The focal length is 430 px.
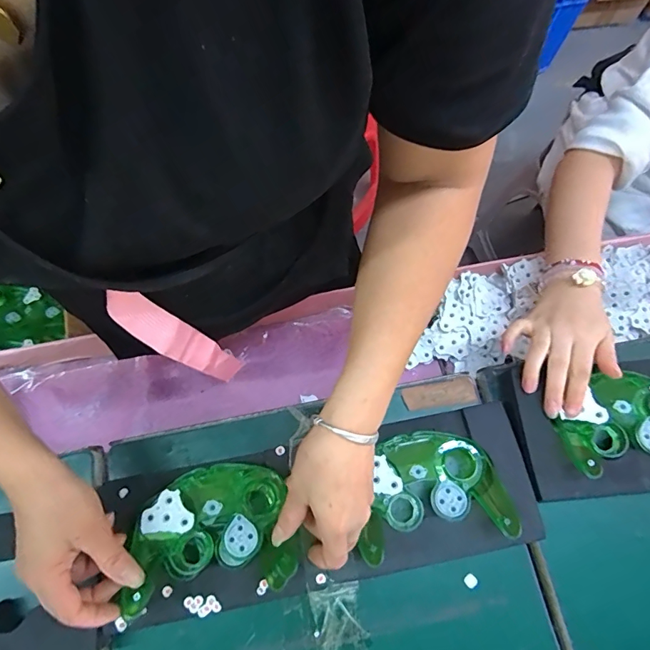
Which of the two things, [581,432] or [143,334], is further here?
[581,432]

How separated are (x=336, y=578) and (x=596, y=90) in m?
0.85

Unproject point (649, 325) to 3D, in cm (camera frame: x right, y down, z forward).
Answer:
(42.5, 0.0, 56.4)

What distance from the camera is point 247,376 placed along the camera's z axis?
0.57 m

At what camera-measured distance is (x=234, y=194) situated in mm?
205

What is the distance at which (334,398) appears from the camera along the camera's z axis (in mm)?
312

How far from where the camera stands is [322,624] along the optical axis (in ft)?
1.27

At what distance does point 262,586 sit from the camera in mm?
370

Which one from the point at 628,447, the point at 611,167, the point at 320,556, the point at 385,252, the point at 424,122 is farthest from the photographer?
the point at 611,167

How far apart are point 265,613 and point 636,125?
661 mm

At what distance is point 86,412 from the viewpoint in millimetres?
545

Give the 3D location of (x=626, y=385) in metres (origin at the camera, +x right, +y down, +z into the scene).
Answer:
(0.311, 0.063, 0.442)

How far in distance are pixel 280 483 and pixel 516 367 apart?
26.4cm

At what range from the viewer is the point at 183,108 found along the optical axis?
158 millimetres

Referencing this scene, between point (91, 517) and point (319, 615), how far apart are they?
0.719 feet

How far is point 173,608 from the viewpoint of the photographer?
0.37m

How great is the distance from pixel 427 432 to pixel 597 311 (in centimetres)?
22.1

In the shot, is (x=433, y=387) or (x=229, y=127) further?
(x=433, y=387)

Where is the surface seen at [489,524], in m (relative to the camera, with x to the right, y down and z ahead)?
(0.148, 0.179, 0.383)

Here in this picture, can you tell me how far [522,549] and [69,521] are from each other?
0.39 m

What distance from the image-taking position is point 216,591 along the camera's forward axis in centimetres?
37.0

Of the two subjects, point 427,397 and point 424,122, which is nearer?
point 424,122

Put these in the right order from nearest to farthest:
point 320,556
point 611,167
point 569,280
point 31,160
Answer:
point 31,160
point 320,556
point 569,280
point 611,167
